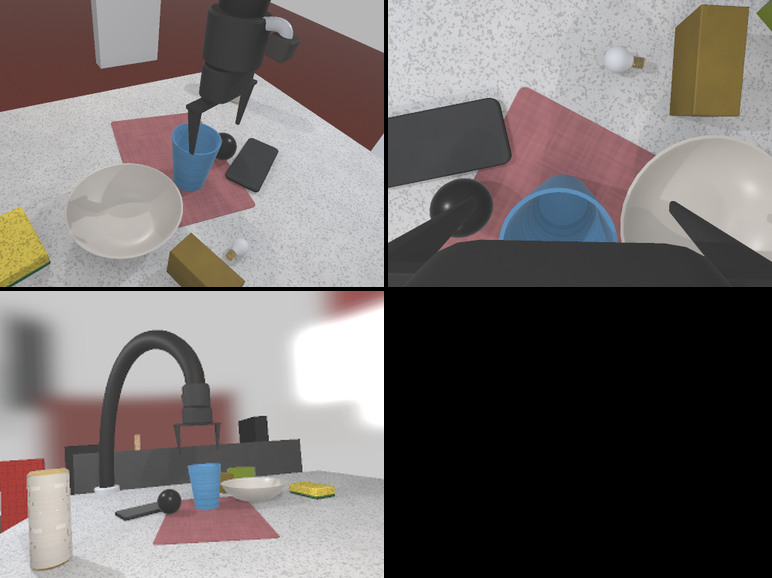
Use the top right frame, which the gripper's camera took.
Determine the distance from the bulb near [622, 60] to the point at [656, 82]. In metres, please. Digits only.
0.052
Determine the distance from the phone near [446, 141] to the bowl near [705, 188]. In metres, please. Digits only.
0.280
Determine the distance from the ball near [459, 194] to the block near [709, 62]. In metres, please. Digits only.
0.246
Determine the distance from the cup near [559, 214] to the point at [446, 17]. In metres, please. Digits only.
0.237
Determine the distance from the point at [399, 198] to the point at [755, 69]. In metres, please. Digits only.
0.409
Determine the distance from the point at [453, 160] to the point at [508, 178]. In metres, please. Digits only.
0.059
